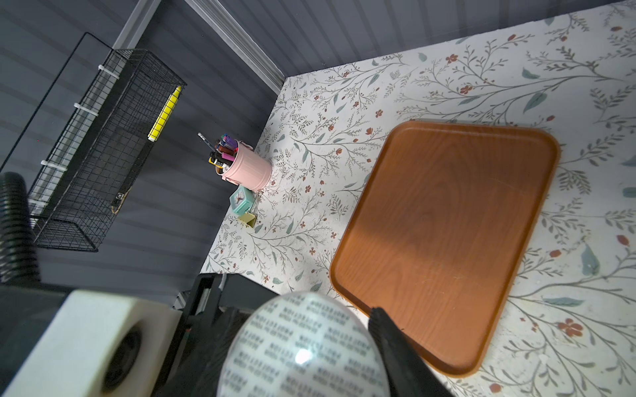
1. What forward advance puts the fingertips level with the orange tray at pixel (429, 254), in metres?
Around 0.184 metres to go.
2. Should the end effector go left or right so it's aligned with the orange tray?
I'd say right.
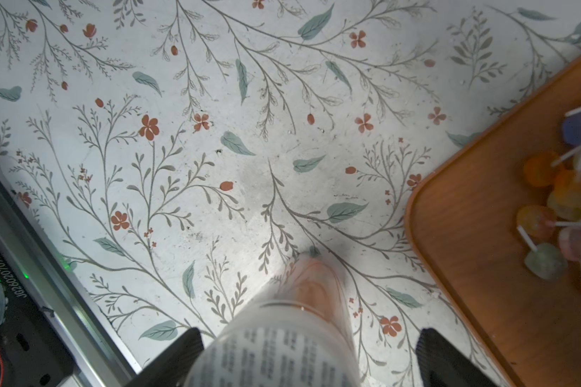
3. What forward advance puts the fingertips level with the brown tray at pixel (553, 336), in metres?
Around 0.051 metres to go.
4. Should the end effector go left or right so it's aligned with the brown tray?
I'd say right.
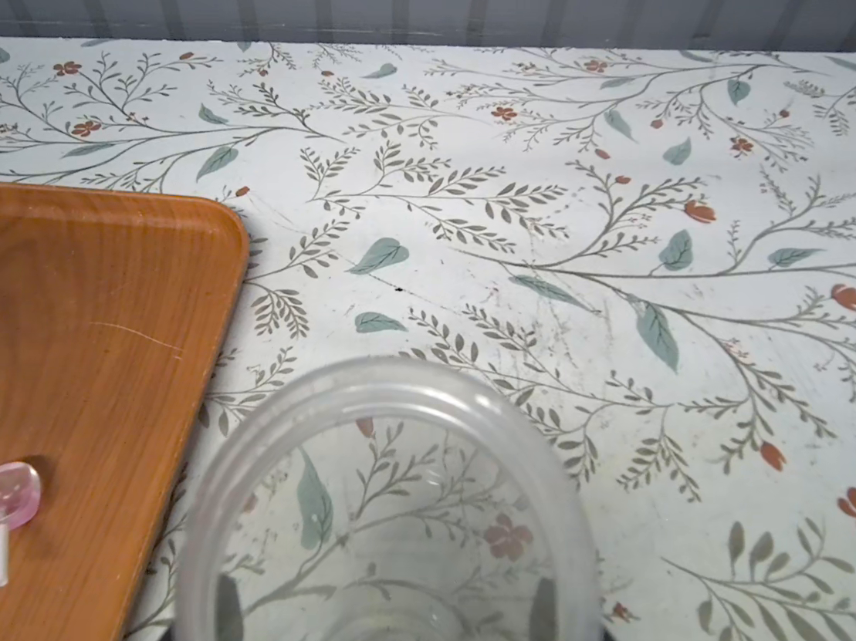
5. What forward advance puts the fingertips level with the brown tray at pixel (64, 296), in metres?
Around 0.145 metres to go.
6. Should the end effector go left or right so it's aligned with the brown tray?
I'd say left.
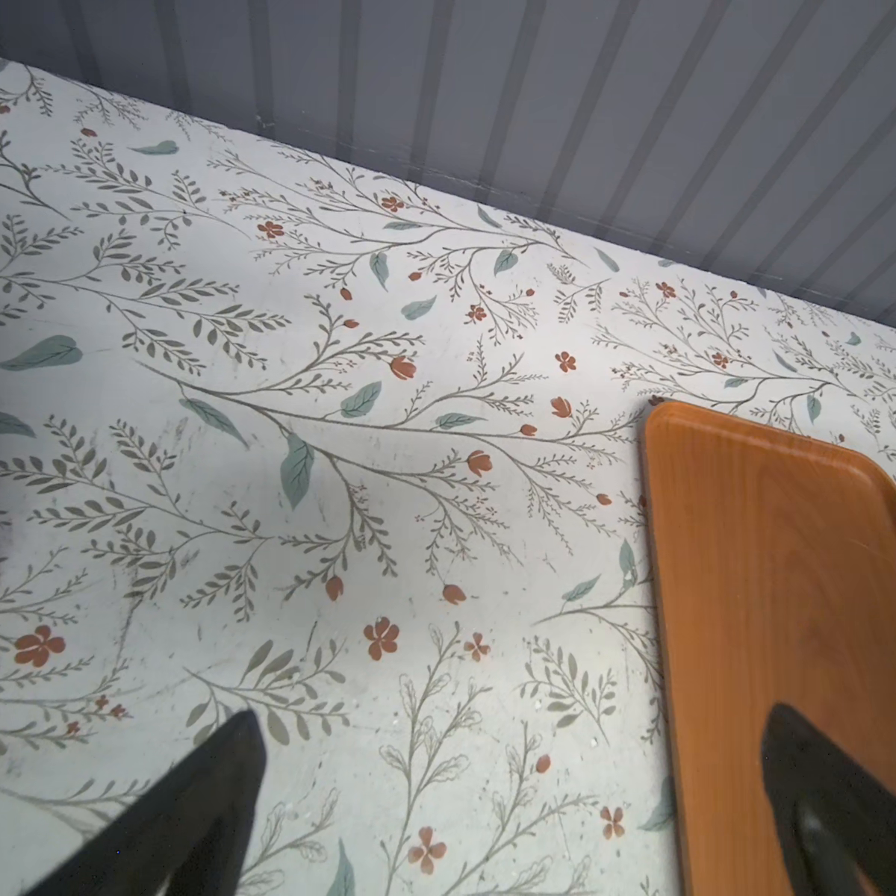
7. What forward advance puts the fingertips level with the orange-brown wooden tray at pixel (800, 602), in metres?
Around 0.174 metres to go.
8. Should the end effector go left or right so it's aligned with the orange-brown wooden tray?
I'd say right.
